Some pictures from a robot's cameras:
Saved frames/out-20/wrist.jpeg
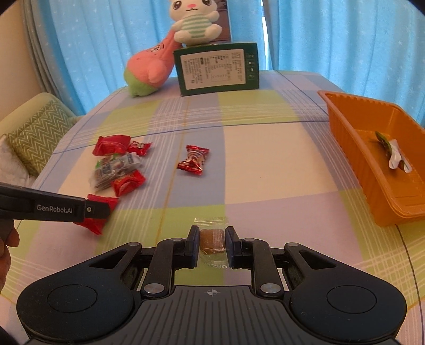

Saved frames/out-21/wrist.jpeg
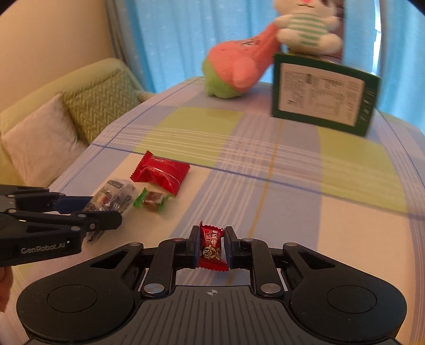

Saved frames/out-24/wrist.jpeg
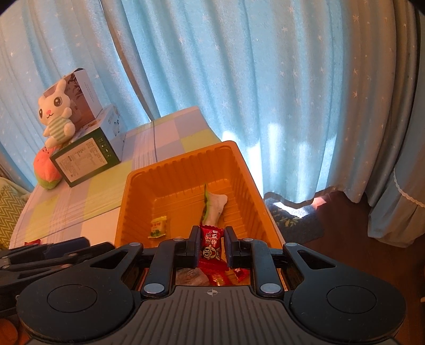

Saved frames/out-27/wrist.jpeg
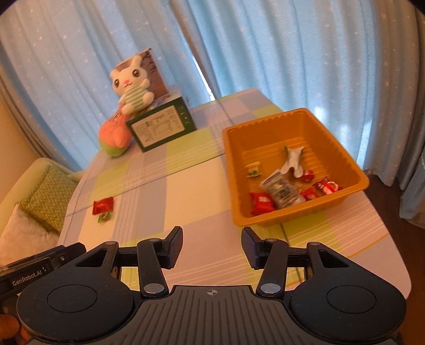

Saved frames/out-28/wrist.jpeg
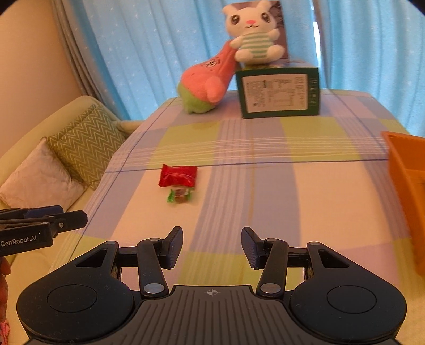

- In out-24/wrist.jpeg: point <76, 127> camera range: 518 mm
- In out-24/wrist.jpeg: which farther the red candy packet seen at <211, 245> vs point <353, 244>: point <353, 244>
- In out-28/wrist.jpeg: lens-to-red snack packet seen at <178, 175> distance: 339 mm
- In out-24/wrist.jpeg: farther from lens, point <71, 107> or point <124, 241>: point <71, 107>
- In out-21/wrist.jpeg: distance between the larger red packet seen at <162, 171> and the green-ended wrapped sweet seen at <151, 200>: 39 mm
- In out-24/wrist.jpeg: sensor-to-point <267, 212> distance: 236 mm
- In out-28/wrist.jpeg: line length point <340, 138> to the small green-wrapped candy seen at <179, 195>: 351 mm
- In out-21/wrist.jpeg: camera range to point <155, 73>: 1103 mm
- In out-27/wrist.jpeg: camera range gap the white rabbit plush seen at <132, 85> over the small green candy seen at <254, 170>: 138 mm
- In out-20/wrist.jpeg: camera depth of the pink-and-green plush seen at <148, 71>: 458 mm
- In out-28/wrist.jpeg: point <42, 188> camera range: 797 mm
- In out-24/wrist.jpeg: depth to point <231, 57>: 601 mm
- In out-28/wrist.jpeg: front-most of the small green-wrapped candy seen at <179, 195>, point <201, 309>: point <201, 309>
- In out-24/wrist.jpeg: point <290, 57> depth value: 595 mm
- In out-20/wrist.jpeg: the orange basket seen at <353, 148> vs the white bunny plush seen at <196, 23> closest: the orange basket
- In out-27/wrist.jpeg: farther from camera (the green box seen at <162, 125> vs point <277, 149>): the green box seen at <162, 125>
